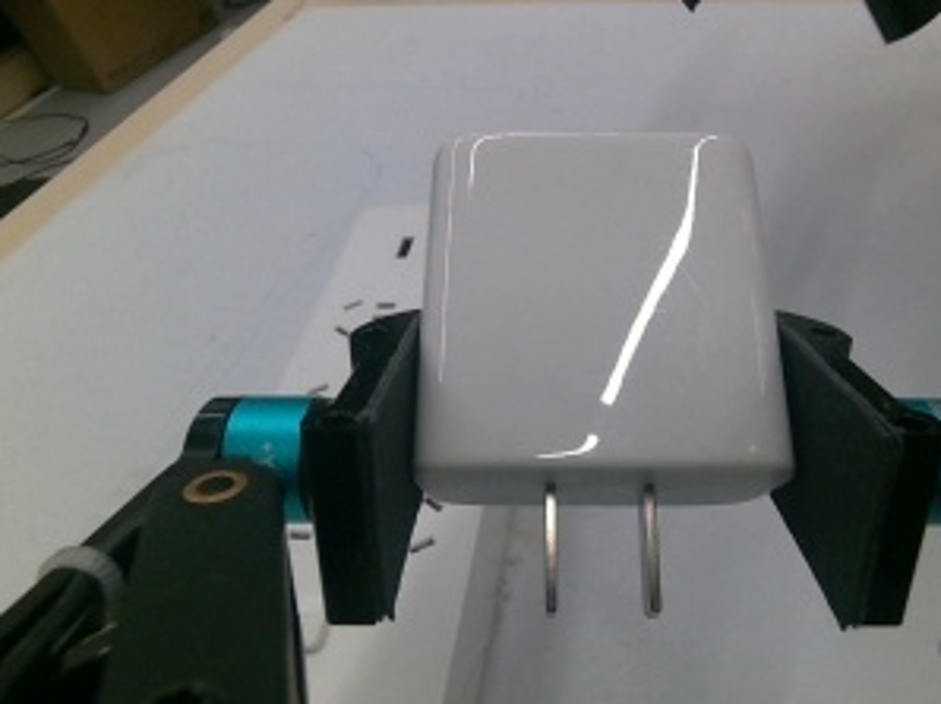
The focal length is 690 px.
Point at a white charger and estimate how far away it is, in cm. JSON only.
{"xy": [601, 399], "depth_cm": 9.0}
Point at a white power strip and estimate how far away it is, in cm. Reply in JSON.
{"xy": [393, 670], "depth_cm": 17.7}
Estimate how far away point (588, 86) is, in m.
0.41
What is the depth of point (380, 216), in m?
0.31
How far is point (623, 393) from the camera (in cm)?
9.0
